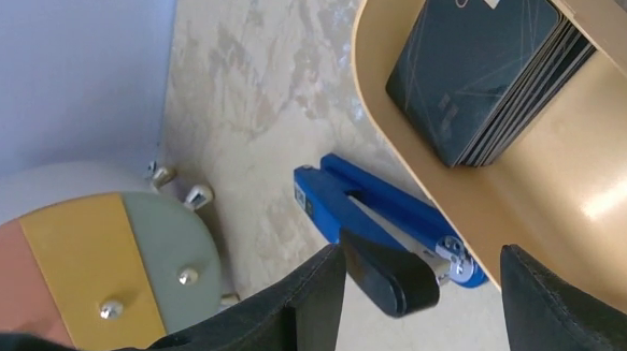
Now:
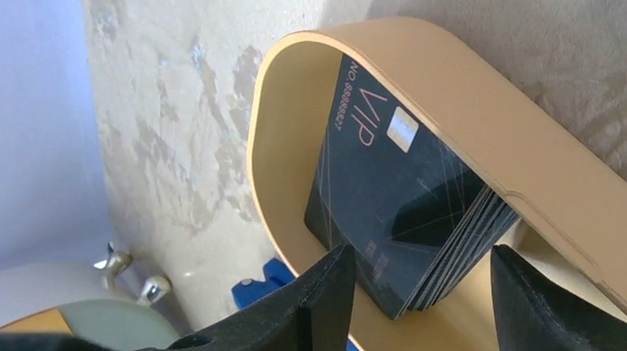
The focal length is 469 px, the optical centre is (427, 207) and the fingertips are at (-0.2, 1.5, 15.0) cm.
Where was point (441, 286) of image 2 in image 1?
[498, 137]
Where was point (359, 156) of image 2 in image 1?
[452, 18]
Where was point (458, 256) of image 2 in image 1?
[521, 102]
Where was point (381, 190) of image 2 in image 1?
[464, 47]
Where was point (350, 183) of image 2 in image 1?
[438, 44]
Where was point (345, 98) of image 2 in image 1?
out of view
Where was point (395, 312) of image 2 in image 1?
[452, 161]
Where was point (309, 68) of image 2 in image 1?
out of view
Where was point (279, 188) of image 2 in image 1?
[371, 61]
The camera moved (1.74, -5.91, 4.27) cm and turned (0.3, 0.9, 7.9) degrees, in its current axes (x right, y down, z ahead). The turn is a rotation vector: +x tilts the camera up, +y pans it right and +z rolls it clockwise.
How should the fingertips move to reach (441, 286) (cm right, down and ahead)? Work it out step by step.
Match in image 1: (498, 137)
Lens distortion: small
With the camera's turn undone = (498, 137) rotated by (-0.3, -0.9, -7.9) degrees = (480, 131)
Disparity in y = 131 - 286 = -155 px
Pixels from centre = 131 - 207 = -76 px
Depth = (focal length · move down - pixels from centre · move ahead) / disparity = (469 · (-5.91) - (-76) · 4.27) / (-155) = (-2771.79 - (-324.52)) / (-155) = -2447.27 / (-155) = 15.8 cm
Right of the camera = (x - centre x) · depth / focal length = (441 - 427) · 15.8 / 469 = 0.5 cm
Down from the camera = (y - centre y) · depth / focal length = (286 - 207) · 15.8 / 469 = 2.7 cm
From the fingertips = (right, down, depth) - fingertips = (0.5, 2.7, 15.8) - (-0.2, 1.5, 15.0) = (0.7, 1.2, 0.8) cm
Between the fingers? maybe
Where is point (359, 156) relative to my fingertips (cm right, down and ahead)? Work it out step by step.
Match in image 1: (452, 18)
Lens distortion: small
With the camera's turn undone = (452, 18) rotated by (-0.3, -0.9, -7.9) degrees = (419, 20)
Disparity in y = 20 - 156 = -136 px
Pixels from centre = 20 - 207 = -187 px
Depth = (focal length · move down - pixels from centre · move ahead) / disparity = (469 · (-5.91) - (-187) · 4.27) / (-136) = (-2771.79 - (-798.49)) / (-136) = -1973.3 / (-136) = 14.5 cm
Right of the camera = (x - centre x) · depth / focal length = (359 - 427) · 14.5 / 469 = -2.1 cm
Down from the camera = (y - centre y) · depth / focal length = (156 - 207) · 14.5 / 469 = -1.6 cm
From the fingertips = (right, down, depth) - fingertips = (-2.1, -1.6, 14.5) - (-0.2, 1.5, 15.0) = (-1.9, -3.1, -0.5) cm
Between the fingers? no
